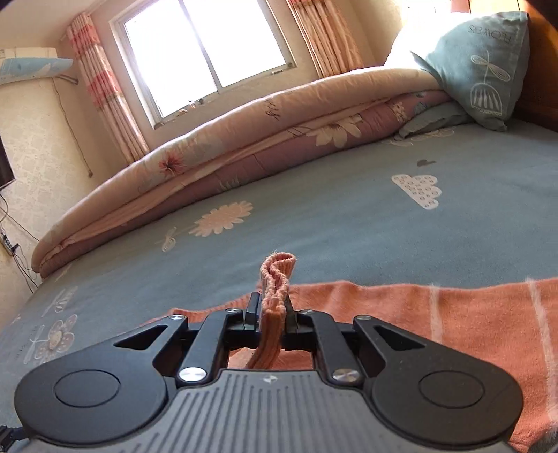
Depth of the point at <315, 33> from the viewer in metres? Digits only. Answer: 1.529
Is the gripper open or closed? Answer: Mostly closed, pinching fabric
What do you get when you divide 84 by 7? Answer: Dividing 84 by 7 gives 12.
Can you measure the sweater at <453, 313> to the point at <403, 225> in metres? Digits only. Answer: 0.152
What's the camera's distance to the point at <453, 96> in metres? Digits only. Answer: 0.516
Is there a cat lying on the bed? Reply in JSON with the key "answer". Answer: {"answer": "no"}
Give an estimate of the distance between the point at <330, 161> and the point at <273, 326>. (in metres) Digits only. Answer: 0.591
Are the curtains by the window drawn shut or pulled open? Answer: The curtains are pulled open.
